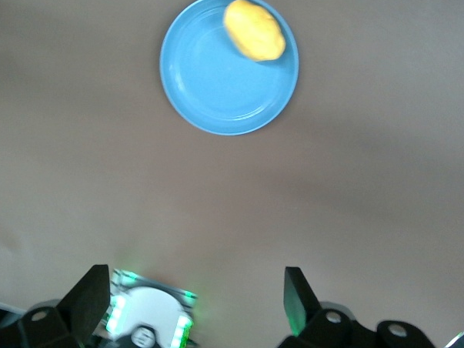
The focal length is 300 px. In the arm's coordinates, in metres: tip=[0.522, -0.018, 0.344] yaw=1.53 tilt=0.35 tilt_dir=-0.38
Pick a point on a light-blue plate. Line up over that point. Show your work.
Light-blue plate: pixel (228, 94)
Going straight down, the gripper lands at: (235, 109)
Gap right in the picture ~ -0.011 m
Gap up in the picture ~ 0.025 m
Picture right, in the arm's axes = (cos(yaw), sin(yaw)) = (cos(1.53), sin(1.53)) = (0.041, 0.999)
Picture up, in the arm's axes = (-sin(yaw), cos(yaw)) = (-0.999, 0.041)
Move = gap right * picture right + gap up * picture up = -0.011 * (0.041, 0.999) + 0.025 * (-0.999, 0.041) = (-0.025, -0.010) m
New position = tip + move = (0.522, -0.018) + (-0.025, -0.010) = (0.497, -0.028) m
Length of the move = sqrt((-0.025)**2 + (-0.010)**2) = 0.027 m
Lined up before moving (within 0.02 m)? 0.027 >= 0.02, so no
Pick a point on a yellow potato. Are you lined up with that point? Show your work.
Yellow potato: pixel (251, 26)
Going straight down, the gripper lands at: (235, 109)
Gap right in the picture ~ 0.021 m
Gap up in the picture ~ 0.121 m
Picture right, in the arm's axes = (cos(yaw), sin(yaw)) = (cos(1.53), sin(1.53)) = (0.041, 0.999)
Picture up, in the arm's axes = (-sin(yaw), cos(yaw)) = (-0.999, 0.041)
Move = gap right * picture right + gap up * picture up = 0.021 * (0.041, 0.999) + 0.121 * (-0.999, 0.041) = (-0.120, 0.026) m
New position = tip + move = (0.522, -0.018) + (-0.120, 0.026) = (0.402, 0.008) m
Length of the move = sqrt((-0.120)**2 + 0.026**2) = 0.123 m
Lined up (within 0.02 m)? 0.123 >= 0.02, so no
